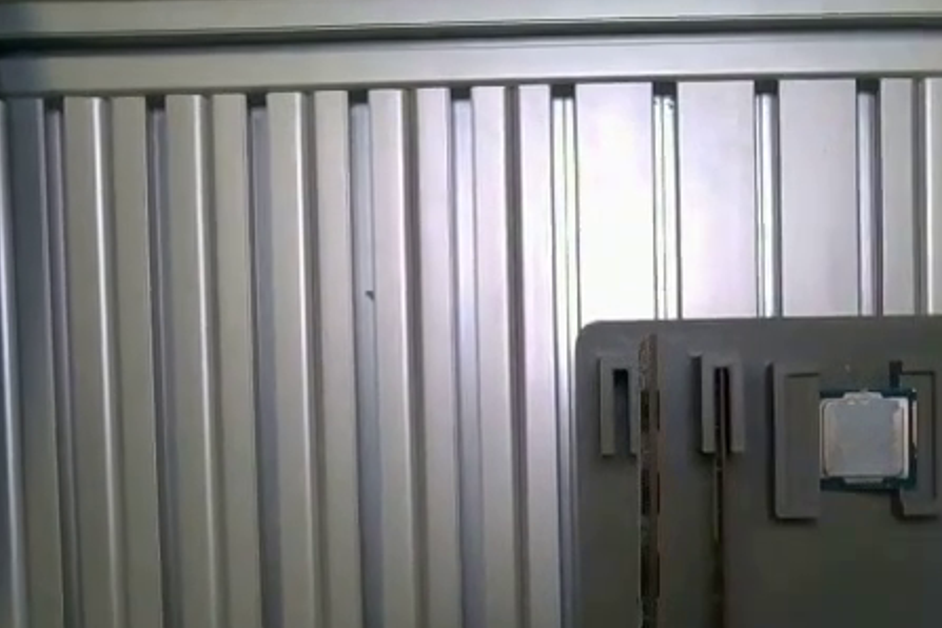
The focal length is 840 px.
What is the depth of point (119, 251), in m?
0.322
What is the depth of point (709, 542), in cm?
31.5
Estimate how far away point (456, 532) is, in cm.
32.2
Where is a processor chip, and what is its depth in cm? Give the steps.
Pixel: (865, 424)
Edges: (867, 390), (867, 487)
Apparent span = 487 − 390 = 97 px
True span ≈ 3.6 cm
Distance from the camera = focal length × true span ÷ apparent span = 840 × 3.6 ÷ 97 = 31.2 cm
